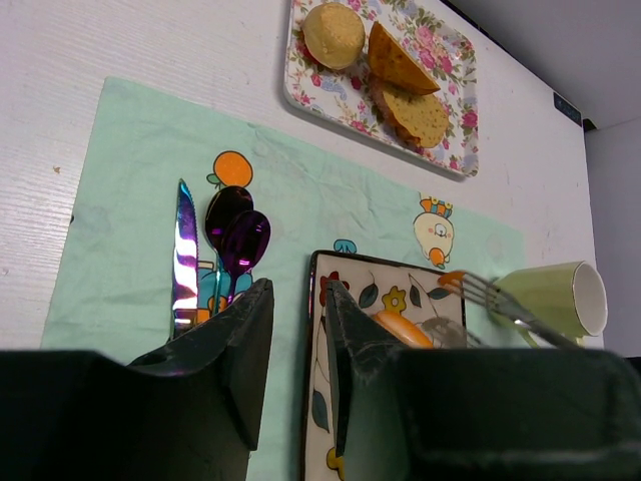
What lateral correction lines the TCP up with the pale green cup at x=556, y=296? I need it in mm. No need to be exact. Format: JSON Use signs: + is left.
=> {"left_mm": -271}
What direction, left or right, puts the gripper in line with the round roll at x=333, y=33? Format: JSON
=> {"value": "right"}
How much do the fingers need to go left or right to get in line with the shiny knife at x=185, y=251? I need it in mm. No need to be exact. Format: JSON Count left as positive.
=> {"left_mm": 95}
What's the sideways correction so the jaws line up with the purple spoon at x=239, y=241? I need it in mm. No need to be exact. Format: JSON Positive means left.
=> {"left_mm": 53}
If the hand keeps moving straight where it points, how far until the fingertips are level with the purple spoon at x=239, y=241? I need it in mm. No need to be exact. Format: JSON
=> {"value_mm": 118}
